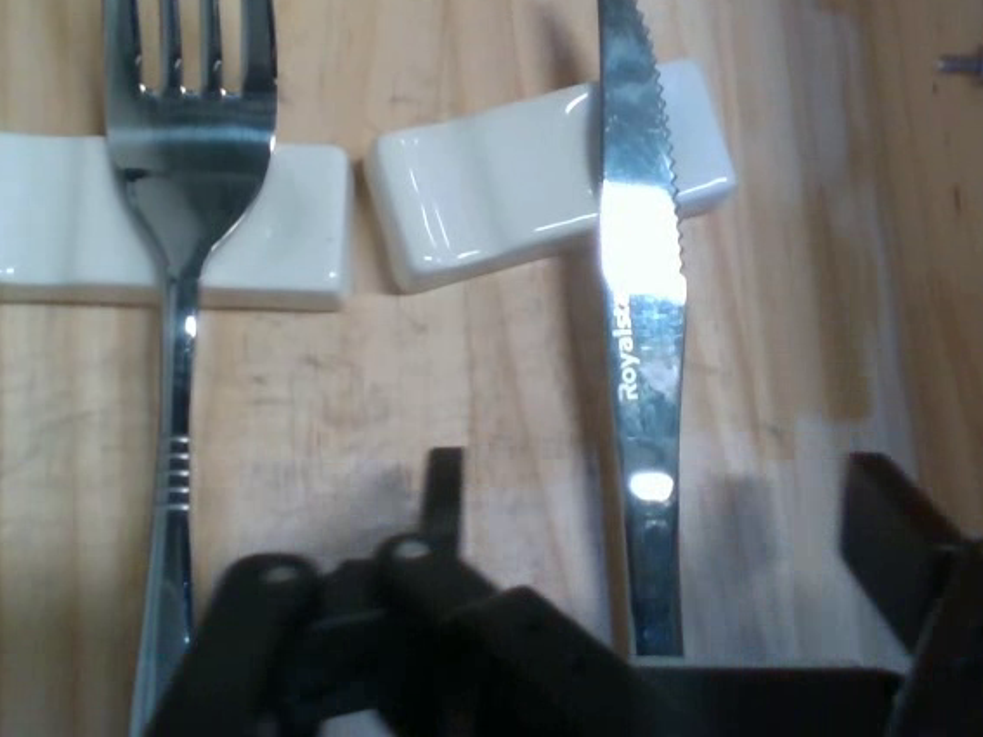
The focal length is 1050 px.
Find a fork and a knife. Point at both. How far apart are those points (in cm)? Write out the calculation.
Fork: pixel (184, 132), depth ≈ 20.8 cm
Knife: pixel (642, 304), depth ≈ 22.5 cm
Difference in the image plane ≈ 9.9 cm
Depth difference = 22.5 - 20.8 = 1.7 cm
Distance = sqrt(difference in the image plane^2 + depth difference^2) = sqrt(9.9^2 + 1.7^2) = 10.0 cm
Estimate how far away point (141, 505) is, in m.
0.213
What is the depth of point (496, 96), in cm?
24.0
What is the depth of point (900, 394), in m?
0.236
